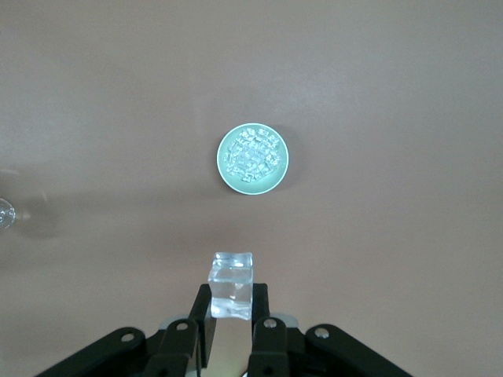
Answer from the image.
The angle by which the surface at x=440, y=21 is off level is 0°.
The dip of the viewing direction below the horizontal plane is 80°.
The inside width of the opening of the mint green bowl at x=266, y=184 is 12.6 centimeters.
